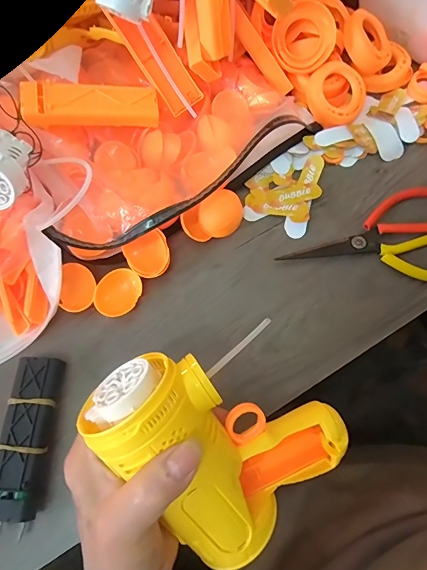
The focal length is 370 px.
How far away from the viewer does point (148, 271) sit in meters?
0.314

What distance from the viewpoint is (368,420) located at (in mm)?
390

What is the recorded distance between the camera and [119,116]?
0.323 m

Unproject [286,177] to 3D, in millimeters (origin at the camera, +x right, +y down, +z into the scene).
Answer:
(69, -101, 354)

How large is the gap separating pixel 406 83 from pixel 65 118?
340 mm

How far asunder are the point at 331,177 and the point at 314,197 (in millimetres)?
31

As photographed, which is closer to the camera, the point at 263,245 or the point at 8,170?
the point at 8,170

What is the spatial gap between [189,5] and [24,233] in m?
0.222

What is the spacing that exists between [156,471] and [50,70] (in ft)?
1.097

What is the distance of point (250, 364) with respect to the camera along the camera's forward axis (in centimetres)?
30.2

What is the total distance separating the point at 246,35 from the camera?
339 millimetres

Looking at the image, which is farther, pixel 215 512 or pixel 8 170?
pixel 8 170

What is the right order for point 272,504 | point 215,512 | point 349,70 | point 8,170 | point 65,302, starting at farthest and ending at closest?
1. point 349,70
2. point 65,302
3. point 8,170
4. point 272,504
5. point 215,512

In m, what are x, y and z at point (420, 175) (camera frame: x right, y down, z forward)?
(0.197, -0.104, 0.355)

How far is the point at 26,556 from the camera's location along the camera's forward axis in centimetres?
26.4

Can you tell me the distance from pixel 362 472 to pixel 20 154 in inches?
14.56

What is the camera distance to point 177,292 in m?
0.325

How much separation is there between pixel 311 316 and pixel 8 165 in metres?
0.257

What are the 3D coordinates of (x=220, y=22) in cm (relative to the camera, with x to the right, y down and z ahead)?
(0.6, -21.3, 30.5)

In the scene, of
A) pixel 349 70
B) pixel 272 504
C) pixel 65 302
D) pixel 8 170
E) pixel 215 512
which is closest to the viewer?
pixel 215 512

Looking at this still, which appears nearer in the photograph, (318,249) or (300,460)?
(300,460)

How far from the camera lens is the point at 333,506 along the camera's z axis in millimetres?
284

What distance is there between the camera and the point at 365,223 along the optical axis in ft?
1.101
